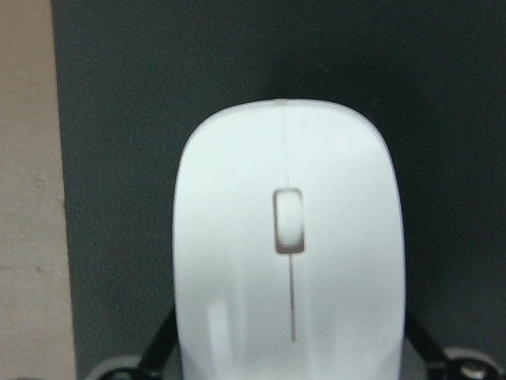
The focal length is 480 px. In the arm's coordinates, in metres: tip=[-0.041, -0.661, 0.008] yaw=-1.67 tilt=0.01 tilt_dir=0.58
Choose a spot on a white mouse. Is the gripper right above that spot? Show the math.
White mouse: at (288, 283)
Spot straight below the gripper: (284, 321)
Gap right in the picture ~ -0.001 m
Gap up in the picture ~ 0.026 m
Picture right, in the arm's axes = (cos(yaw), sin(yaw)) = (cos(-1.67), sin(-1.67)) = (-0.099, -0.995)
Picture up, in the arm's axes = (-sin(yaw), cos(yaw)) = (0.995, -0.099)
Move = gap right * picture right + gap up * picture up = -0.001 * (-0.099, -0.995) + 0.026 * (0.995, -0.099) = (0.026, -0.002) m
New position = tip + move = (-0.041, -0.661) + (0.026, -0.002) = (-0.015, -0.663) m
Distance to move = sqrt(0.026**2 + (-0.002)**2) = 0.026 m
Lined up (within 0.02 m)? 0.026 >= 0.02, so no
